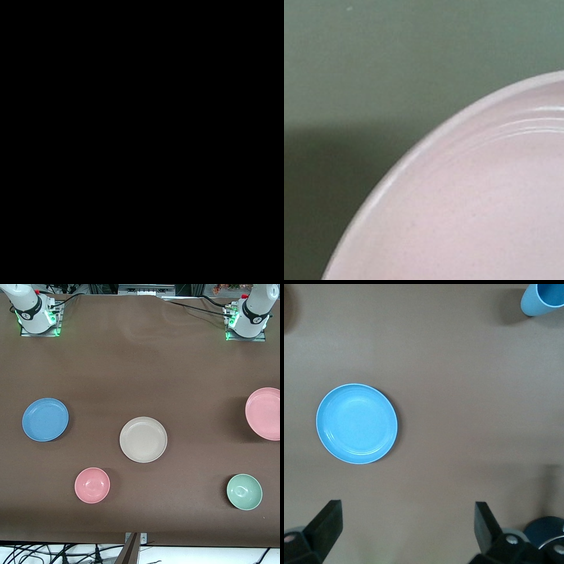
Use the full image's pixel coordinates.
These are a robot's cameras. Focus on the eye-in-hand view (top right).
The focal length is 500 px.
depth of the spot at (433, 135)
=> around 14.3 cm
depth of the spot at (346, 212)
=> around 35.0 cm
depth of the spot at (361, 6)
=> around 33.7 cm
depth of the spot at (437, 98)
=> around 38.1 cm
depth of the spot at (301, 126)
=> around 32.3 cm
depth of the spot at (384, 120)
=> around 35.8 cm
